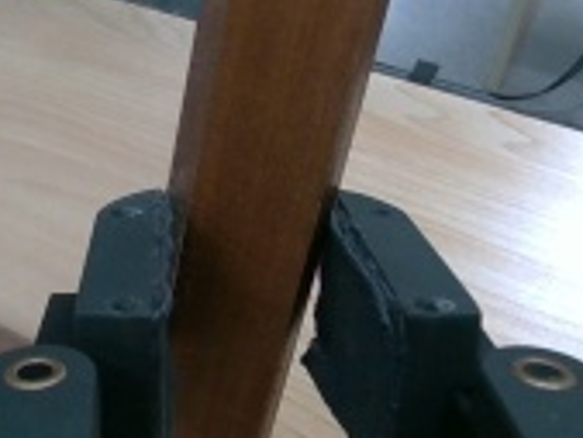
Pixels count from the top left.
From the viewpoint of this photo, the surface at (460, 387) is 8cm away.
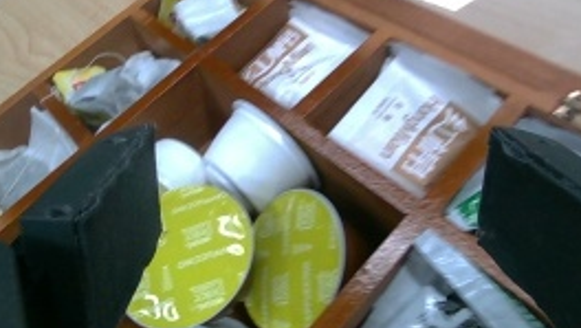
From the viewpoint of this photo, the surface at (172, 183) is 20cm away.
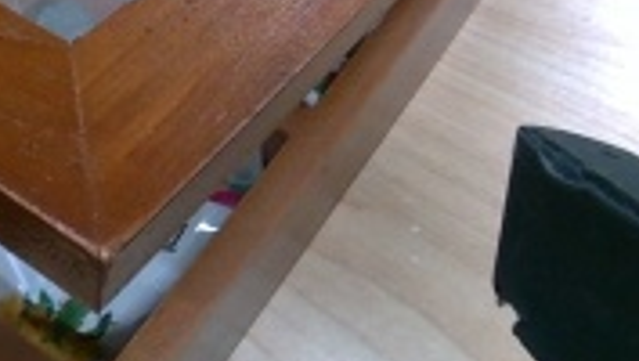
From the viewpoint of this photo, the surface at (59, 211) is 7cm away.
